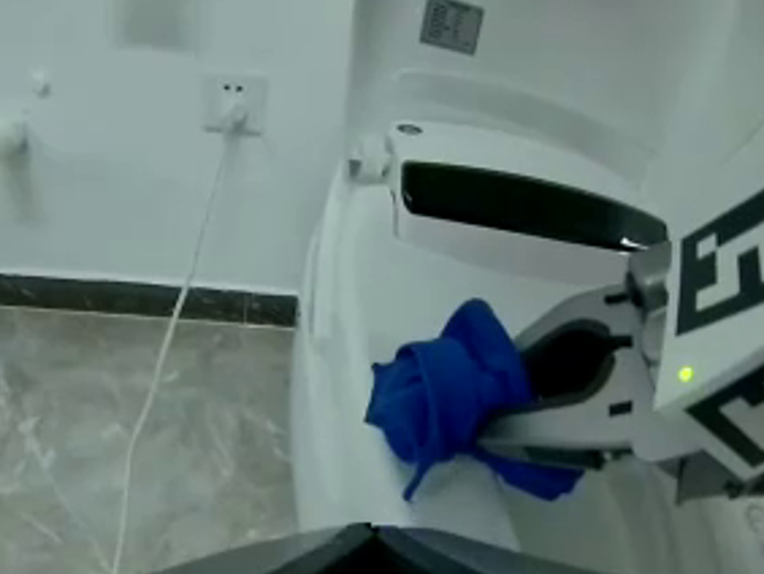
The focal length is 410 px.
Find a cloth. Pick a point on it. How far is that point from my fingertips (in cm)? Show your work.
Where the fingertips would meet: at (396, 513), depth ≈ 11.0 cm
Cloth: at (456, 402), depth ≈ 20.3 cm
Forward = object depth - fingertip depth = 20.3 - 11.0 = 9.3 cm
Right of the fingertips ≈ 3.7 cm
Down from the fingertips ≈ -1.5 cm
Distance = sqrt(forward^2 + right^2 + down^2) = sqrt(9.3^2 + 3.7^2 + (-1.5)^2) = 10.1 cm
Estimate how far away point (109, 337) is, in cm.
71.6
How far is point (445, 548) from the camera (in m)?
0.093
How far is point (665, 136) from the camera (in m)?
0.363
